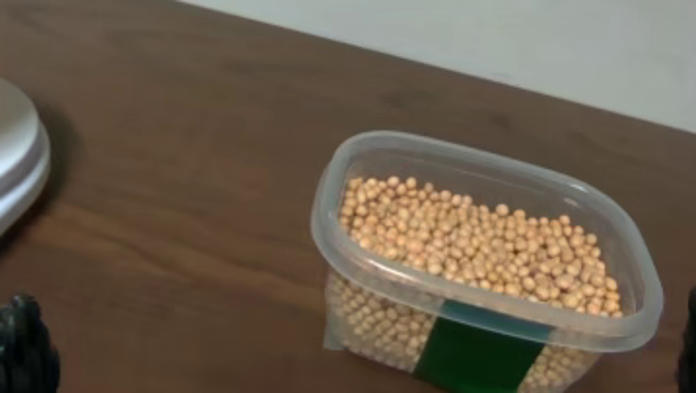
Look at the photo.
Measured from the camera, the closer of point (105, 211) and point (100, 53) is point (105, 211).
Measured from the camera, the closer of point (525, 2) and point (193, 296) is point (193, 296).
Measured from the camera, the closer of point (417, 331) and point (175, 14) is point (417, 331).
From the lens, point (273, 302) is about 13.0 inches away.
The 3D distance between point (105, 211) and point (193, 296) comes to 3.2 inches.
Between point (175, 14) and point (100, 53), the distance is 4.5 inches.
